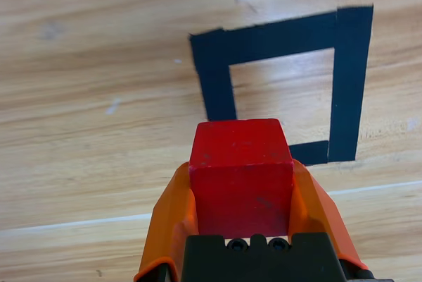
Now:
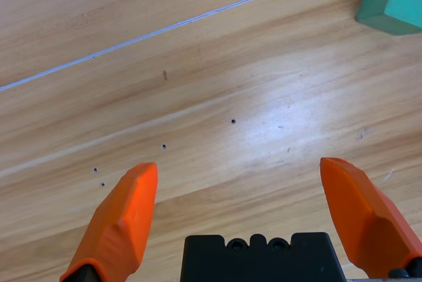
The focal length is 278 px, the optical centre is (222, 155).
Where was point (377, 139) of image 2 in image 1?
[77, 44]
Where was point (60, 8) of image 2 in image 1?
out of view
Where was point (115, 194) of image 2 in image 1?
on the gripper
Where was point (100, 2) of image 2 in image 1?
out of view
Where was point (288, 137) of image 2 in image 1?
out of view
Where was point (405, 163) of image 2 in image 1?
[134, 92]
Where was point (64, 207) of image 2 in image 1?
out of view
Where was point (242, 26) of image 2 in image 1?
out of view
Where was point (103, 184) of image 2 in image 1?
out of view
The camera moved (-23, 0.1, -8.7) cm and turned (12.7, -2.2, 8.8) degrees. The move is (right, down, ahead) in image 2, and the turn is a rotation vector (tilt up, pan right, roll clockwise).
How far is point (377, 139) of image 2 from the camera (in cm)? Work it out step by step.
Same point in image 1: (77, 44)
Lens distortion: small
With the camera's turn undone = (77, 44) rotated by (-12.7, 2.2, -8.8) degrees = (88, 132)
Disparity in x = 88 - 377 = -289 px
Pixels from centre = 88 - 222 = -134 px
Depth = (focal length · move right - pixels from centre · move ahead) / disparity = (278 · (-23) - (-134) · (-8.7)) / (-289) = (-6394 - 1165.8) / (-289) = -7559.8 / (-289) = 26.2 cm
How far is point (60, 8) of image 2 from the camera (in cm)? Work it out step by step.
Same point in image 1: out of view, so can't triangulate
Estimated depth ≈ 21.4 cm
